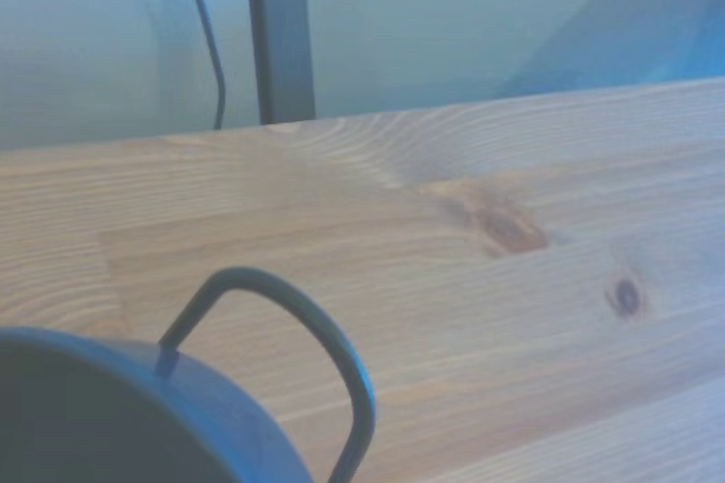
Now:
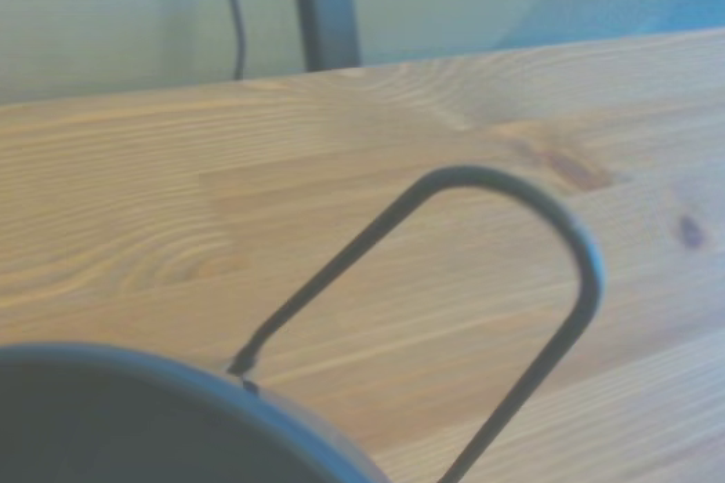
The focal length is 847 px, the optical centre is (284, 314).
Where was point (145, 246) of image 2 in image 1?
[30, 307]
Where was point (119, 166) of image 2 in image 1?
[14, 223]
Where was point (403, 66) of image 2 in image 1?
[336, 119]
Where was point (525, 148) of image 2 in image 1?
[456, 207]
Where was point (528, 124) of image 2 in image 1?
[463, 182]
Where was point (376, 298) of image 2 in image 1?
[269, 365]
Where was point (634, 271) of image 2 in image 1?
[557, 341]
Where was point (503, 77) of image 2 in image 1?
[443, 131]
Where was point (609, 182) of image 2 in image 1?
[545, 245]
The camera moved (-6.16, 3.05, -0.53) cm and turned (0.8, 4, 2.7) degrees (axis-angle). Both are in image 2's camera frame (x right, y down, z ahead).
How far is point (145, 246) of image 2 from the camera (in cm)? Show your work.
In image 1: (30, 307)
Lens distortion: small
Without the rotation = (30, 307) rotated by (-0.8, -4, -2.7) degrees = (-36, 332)
Parallax in x = -36 - 145 = -181 px
Pixels from centre = -36 - 284 = -320 px
Depth = (focal length * move right - pixels from centre * move ahead) / parallax = (847 * (-6.16) - (-320) * (-0.53)) / (-181) = (-5217.52 - 169.6) / (-181) = -5387.12 / (-181) = 29.8 cm
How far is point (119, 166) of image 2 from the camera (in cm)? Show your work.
In image 1: (14, 223)
Lens distortion: small
Without the rotation = (14, 223) rotated by (-0.8, -4, -2.7) degrees = (-56, 247)
Parallax in x = -56 - 119 = -175 px
Pixels from centre = -56 - 284 = -340 px
Depth = (focal length * move right - pixels from centre * move ahead) / parallax = (847 * (-6.16) - (-340) * (-0.53)) / (-175) = (-5217.52 - 180.2) / (-175) = -5397.72 / (-175) = 30.8 cm
